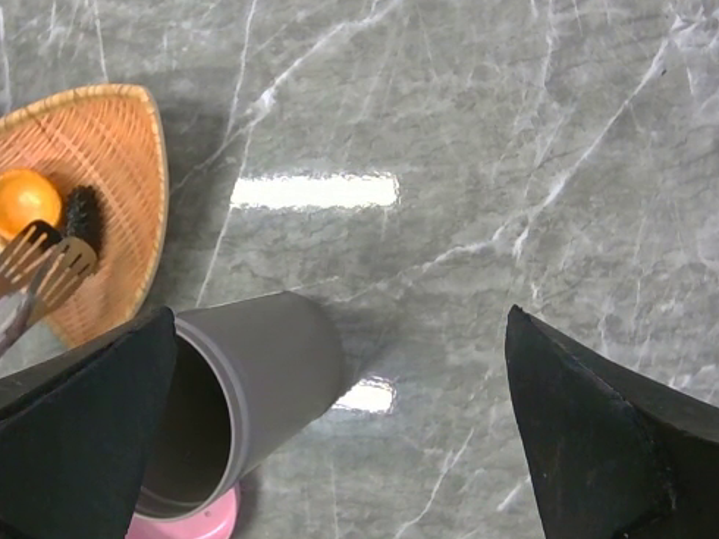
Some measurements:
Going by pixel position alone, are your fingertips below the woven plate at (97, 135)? yes
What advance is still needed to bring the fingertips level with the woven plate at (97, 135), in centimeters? 29 cm
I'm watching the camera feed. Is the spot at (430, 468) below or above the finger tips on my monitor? below
